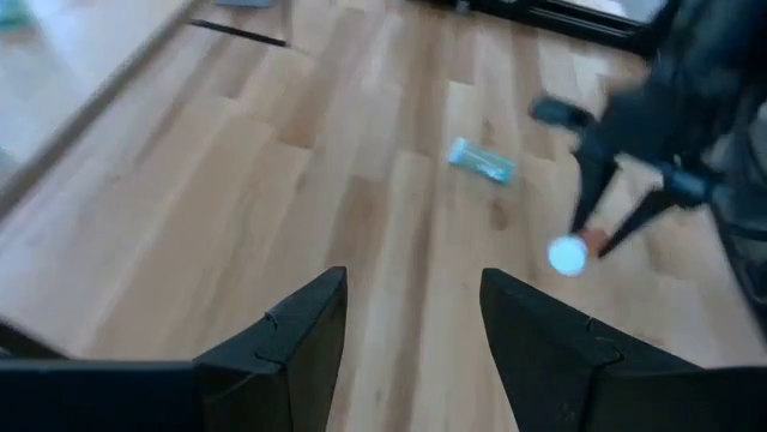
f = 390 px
What lateral correction lines the TCP up with the white cap?
=> 161 millimeters to the right
In the direction the gripper is pointing, how far off is the white cap?
=> 237 millimeters
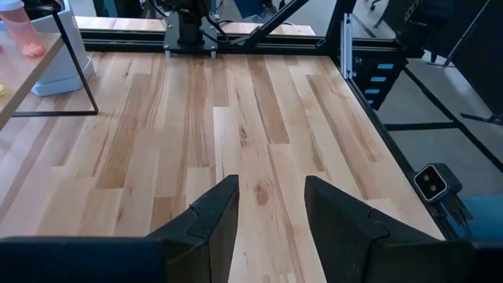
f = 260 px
What lateral correction lines the TCP up with the pink bottle?
=> 273 millimeters to the left
In the direction the gripper is pointing, how far off is the pink bottle?
=> 210 millimeters
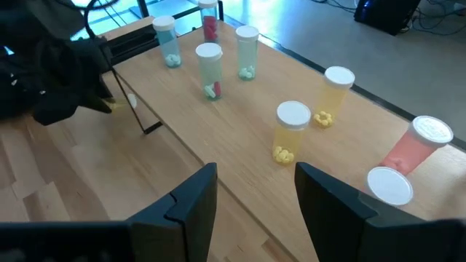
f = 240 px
What lateral correction lines the TCP up with the pink bottle at (427,135)?
=> 127 millimeters to the right
In the direction the gripper is pointing, how far off is the pink bottle at (427,135)?
=> 61 millimeters
